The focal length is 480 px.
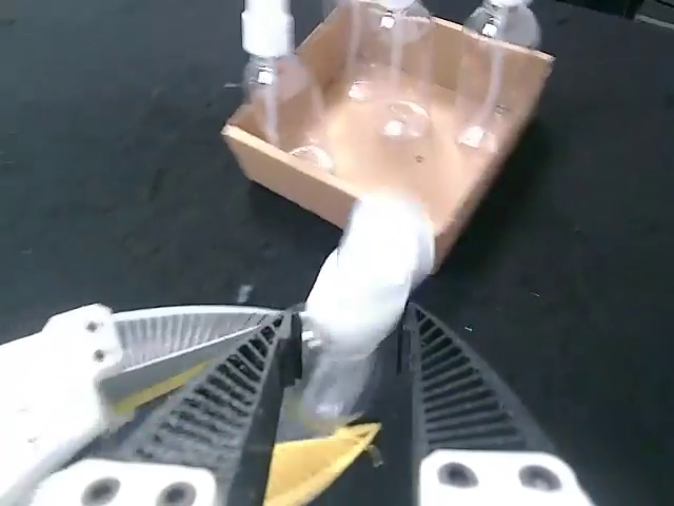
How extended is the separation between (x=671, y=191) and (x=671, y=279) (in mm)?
62

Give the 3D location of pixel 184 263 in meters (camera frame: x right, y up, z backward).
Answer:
(-0.097, -0.011, -0.319)

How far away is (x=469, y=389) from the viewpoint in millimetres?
97

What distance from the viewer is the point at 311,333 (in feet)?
0.426

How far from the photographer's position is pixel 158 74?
1.306 ft

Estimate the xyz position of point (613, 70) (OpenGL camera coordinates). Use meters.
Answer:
(0.206, 0.129, -0.349)

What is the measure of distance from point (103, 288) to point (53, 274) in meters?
0.041

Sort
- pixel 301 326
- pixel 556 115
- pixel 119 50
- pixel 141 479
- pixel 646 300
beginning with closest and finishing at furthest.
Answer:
pixel 141 479 < pixel 301 326 < pixel 646 300 < pixel 556 115 < pixel 119 50

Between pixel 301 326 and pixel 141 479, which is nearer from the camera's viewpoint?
pixel 141 479

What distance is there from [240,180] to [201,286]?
81 mm

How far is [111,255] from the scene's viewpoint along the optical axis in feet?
1.075

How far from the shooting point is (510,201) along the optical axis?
1.030ft

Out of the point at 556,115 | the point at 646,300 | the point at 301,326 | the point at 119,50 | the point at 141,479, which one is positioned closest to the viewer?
the point at 141,479

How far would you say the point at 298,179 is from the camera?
288mm

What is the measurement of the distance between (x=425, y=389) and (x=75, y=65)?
1.443 ft

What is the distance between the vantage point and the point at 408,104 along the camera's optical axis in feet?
1.104

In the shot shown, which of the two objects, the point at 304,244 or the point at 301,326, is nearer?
the point at 301,326

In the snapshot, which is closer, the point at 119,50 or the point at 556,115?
the point at 556,115

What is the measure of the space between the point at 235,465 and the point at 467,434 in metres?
0.041

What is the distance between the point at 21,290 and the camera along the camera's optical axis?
1.066ft

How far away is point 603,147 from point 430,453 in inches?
12.23

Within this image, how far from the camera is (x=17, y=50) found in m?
0.435

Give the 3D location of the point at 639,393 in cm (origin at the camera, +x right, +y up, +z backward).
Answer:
(16.5, -7.8, -25.6)
